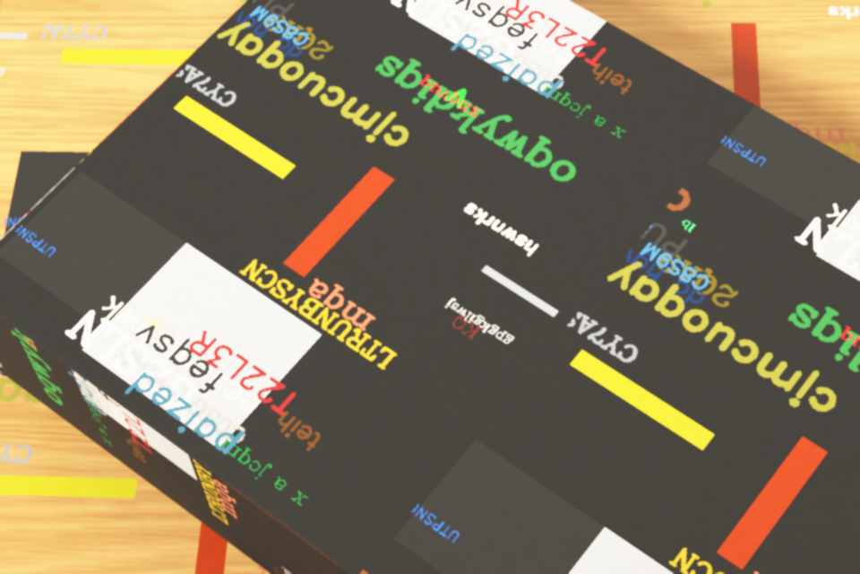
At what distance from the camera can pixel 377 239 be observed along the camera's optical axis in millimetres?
536

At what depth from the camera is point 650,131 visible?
55.1 cm

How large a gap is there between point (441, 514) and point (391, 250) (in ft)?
0.281

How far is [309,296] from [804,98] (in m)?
0.204

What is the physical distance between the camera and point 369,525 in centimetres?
48.9

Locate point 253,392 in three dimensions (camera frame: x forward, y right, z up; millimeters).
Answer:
(511, -50, -30)

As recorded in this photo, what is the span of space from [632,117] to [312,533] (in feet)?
0.542

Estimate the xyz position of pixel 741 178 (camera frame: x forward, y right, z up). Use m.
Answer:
(0.541, 0.093, 0.033)

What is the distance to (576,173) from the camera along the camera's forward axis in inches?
21.44

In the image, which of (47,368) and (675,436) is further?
(47,368)

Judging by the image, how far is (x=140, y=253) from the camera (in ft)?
1.761

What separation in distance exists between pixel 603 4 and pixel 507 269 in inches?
6.34

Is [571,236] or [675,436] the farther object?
[571,236]

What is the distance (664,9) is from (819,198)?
13.8cm

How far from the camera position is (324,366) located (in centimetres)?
51.5

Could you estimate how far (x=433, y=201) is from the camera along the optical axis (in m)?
0.542

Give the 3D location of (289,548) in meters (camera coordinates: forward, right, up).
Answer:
(0.505, -0.039, -0.073)

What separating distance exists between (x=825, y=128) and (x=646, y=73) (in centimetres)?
8.9

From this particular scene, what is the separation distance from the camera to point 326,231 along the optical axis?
53.8 centimetres

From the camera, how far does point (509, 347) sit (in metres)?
0.515
